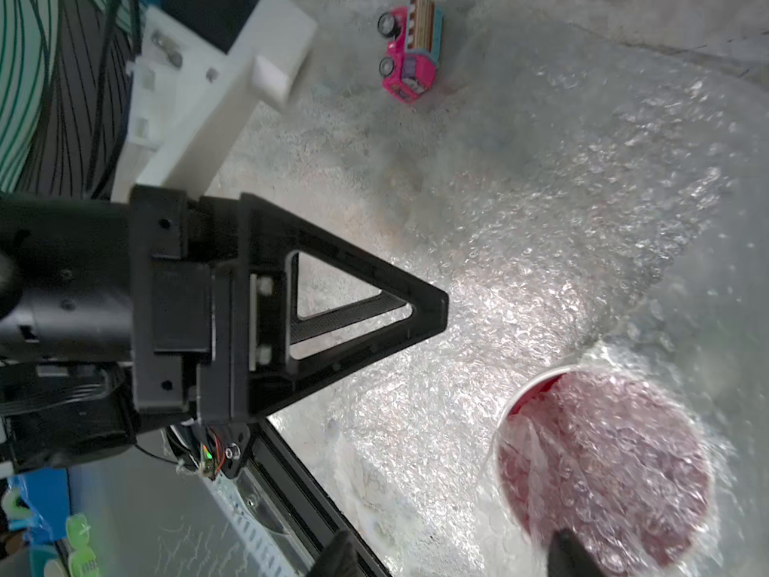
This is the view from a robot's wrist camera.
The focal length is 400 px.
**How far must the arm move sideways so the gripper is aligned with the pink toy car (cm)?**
2.3 cm to the left

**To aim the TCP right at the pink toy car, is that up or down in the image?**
up

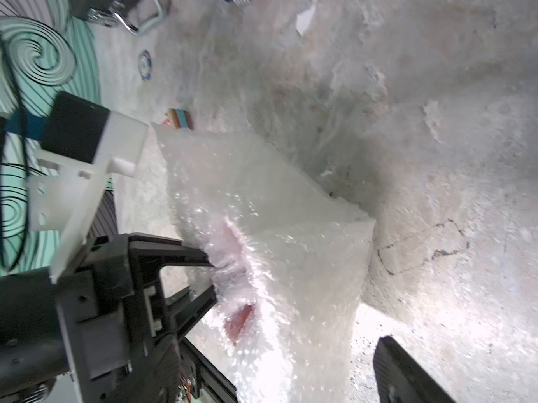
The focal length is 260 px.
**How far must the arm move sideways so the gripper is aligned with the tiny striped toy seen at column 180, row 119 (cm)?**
11.8 cm to the left

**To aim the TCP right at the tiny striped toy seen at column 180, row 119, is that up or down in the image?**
up

